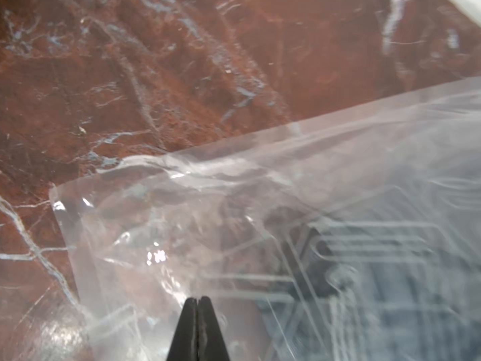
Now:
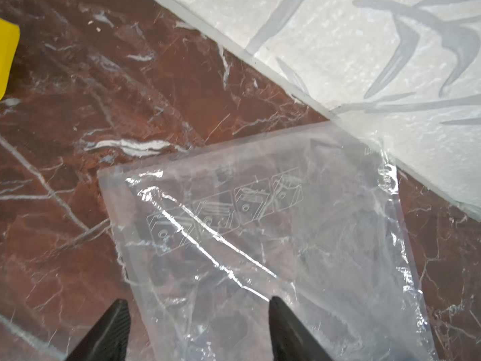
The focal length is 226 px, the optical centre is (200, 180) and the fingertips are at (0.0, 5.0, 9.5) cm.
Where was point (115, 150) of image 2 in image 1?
[154, 175]
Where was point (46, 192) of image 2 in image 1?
[26, 248]
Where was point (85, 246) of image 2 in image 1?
[87, 349]
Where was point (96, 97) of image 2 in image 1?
[126, 66]
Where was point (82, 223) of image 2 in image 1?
[84, 308]
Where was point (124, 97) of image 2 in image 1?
[179, 67]
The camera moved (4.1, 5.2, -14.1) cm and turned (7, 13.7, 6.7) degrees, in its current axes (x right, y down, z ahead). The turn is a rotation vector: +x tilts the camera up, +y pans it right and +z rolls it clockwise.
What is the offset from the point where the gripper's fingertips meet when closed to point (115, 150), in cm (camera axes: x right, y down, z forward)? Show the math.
Match in image 1: (154, 175)
Lens distortion: small
Without the rotation = (154, 175) rotated by (-7, -13.7, -6.7) degrees = (95, 213)
Shift in y = 213 - 150 = 63 px
Pixels from centre = 213 - 180 = 33 px
Depth = (focal length · move down - pixels from centre · move ahead) / shift = (226 · 5.2 - 33 · (-14.1)) / 63 = (1175.2 - (-465.3)) / 63 = 1640.5 / 63 = 26.0 cm
Right of the camera ≈ -9.7 cm
Down from the camera ≈ -3.2 cm
From the fingertips = (right, down, depth) - fingertips = (-9.7, -3.2, 26.0) - (0.0, 5.0, 9.5) = (-9.7, -8.2, 16.5) cm
Would closing now pinch that exact spot? no
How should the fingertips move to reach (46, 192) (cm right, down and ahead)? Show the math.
Match in image 1: (26, 248)
Lens distortion: small
Without the rotation = (26, 248) rotated by (-7, -13.7, -6.7) degrees = (-83, 334)
Shift in y = 334 - 192 = 142 px
Pixels from centre = 334 - 180 = 154 px
Depth = (focal length · move down - pixels from centre · move ahead) / shift = (226 · 5.2 - 154 · (-14.1)) / 142 = (1175.2 - (-2171.4)) / 142 = 3346.6 / 142 = 23.6 cm
Right of the camera ≈ -16.1 cm
Down from the camera ≈ 1.1 cm
From the fingertips = (right, down, depth) - fingertips = (-16.1, 1.1, 23.6) - (0.0, 5.0, 9.5) = (-16.1, -3.9, 14.1) cm
Would closing now pinch that exact spot? no
